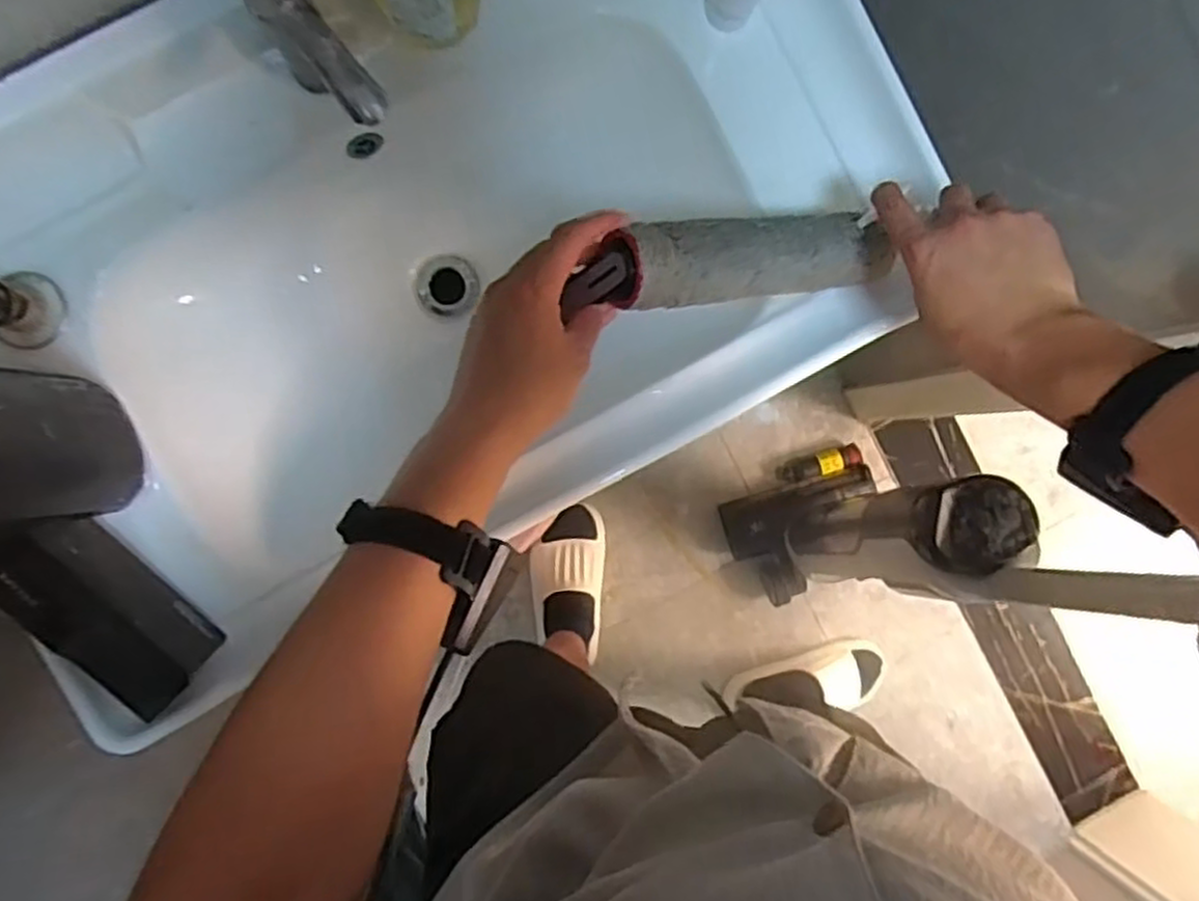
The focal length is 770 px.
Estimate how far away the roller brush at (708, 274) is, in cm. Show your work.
Opposite edges: (564, 285), (890, 242)
Actual span across the line of sight ≈ 23.2 cm
Apparent span = sqrt((890 - 564)^2 + (285 - 242)^2) = 329 px
Distance from the camera = focal length * actual span / apparent span = 770 * 23.2 / 329 = 54.3 cm
